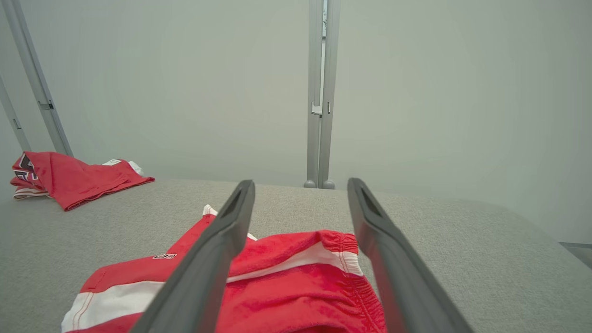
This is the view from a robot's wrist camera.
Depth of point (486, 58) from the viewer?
The distance from the camera to point (486, 58) is 60.4 centimeters.

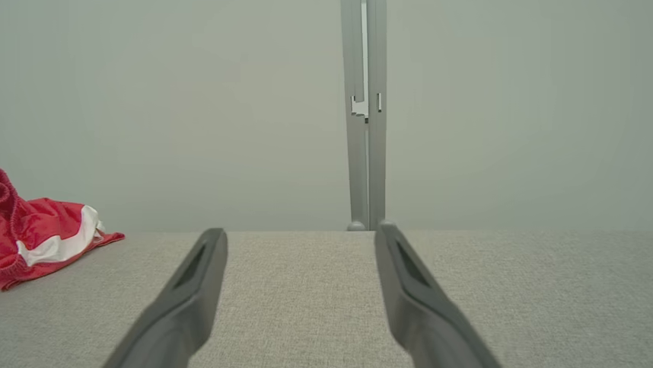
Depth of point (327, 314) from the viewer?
The distance from the camera to point (327, 314) is 33.3 centimeters.

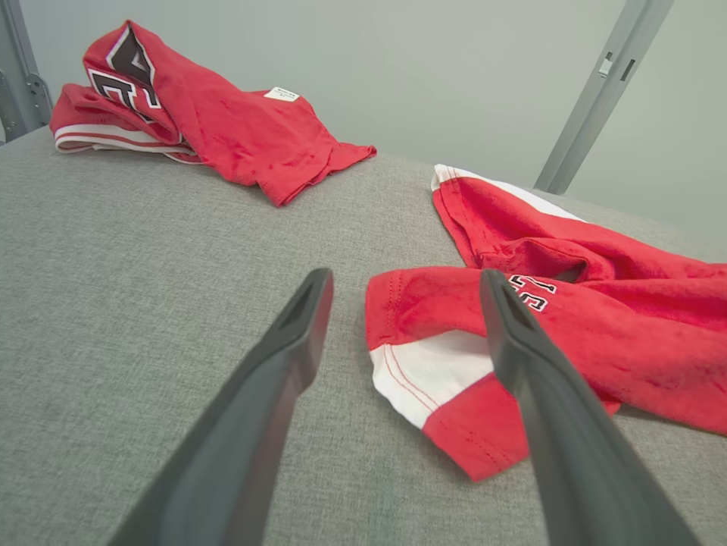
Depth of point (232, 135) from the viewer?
The distance from the camera to point (232, 135) is 30.2 centimeters.

